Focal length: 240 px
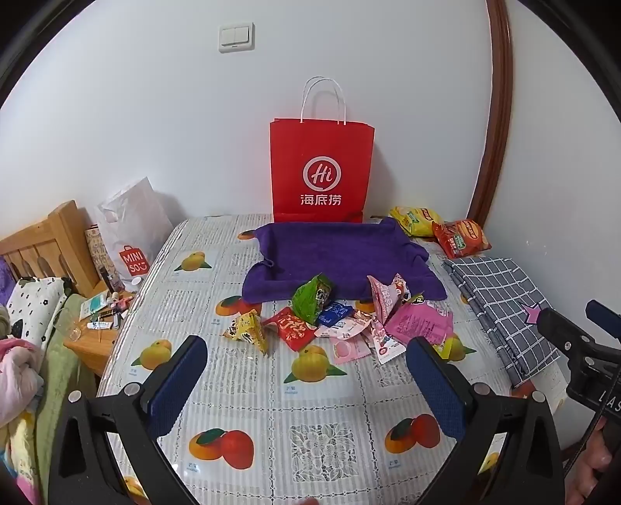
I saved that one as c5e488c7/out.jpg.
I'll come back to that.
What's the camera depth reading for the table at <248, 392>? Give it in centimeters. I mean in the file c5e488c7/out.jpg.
27.9
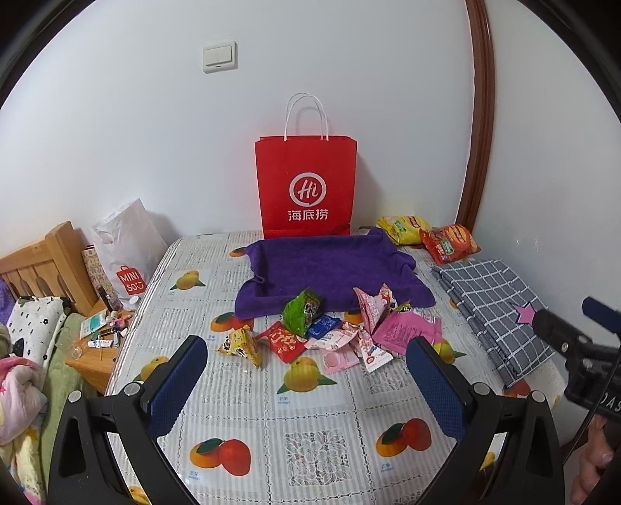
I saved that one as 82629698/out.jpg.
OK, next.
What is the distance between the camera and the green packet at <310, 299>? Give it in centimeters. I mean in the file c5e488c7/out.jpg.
35.4
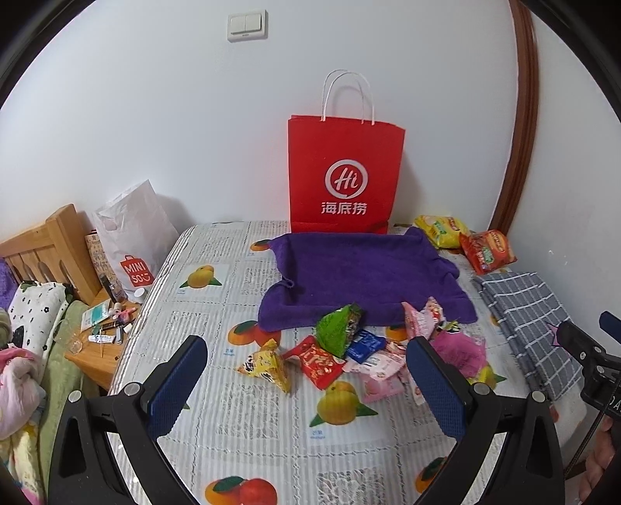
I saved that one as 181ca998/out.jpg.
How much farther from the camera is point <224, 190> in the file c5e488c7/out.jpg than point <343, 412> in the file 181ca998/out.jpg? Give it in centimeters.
36.0
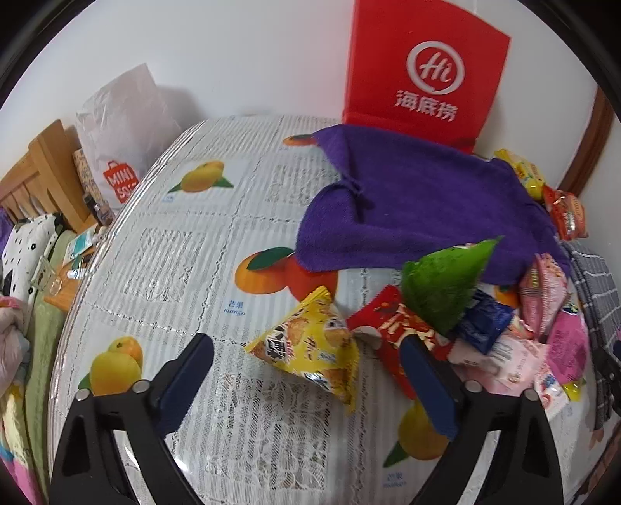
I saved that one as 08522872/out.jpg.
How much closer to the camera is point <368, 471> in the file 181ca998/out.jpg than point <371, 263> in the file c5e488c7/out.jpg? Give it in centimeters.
30.4
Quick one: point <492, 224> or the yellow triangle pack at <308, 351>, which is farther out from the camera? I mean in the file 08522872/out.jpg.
point <492, 224>
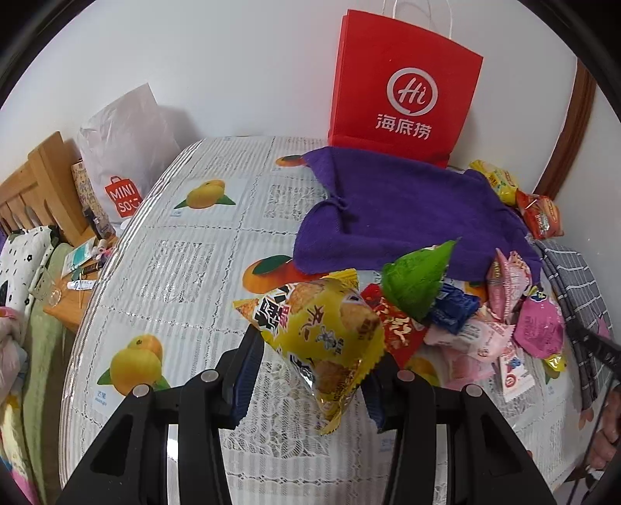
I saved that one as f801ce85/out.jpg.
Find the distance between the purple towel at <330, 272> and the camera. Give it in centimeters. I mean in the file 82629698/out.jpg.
52.5
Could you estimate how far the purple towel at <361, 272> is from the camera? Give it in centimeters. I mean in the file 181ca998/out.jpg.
45.8
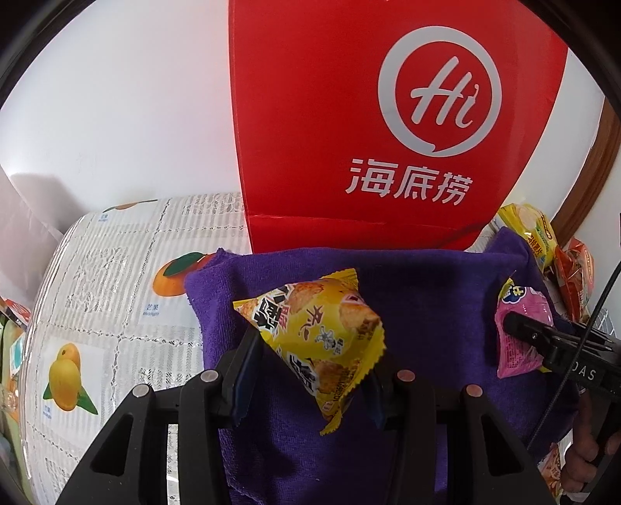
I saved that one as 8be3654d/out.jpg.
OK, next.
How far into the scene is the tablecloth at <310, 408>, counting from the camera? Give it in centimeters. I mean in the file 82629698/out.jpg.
28.6
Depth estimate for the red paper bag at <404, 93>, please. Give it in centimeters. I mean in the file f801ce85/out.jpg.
26.2
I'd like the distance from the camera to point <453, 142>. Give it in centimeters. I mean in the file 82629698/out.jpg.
58.4
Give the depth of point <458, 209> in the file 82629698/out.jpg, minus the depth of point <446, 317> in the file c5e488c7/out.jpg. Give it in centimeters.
39.4
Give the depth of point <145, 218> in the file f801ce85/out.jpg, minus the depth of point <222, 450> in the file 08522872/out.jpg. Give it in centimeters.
15.4
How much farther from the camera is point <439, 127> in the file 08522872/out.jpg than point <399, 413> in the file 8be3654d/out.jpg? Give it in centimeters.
20.8
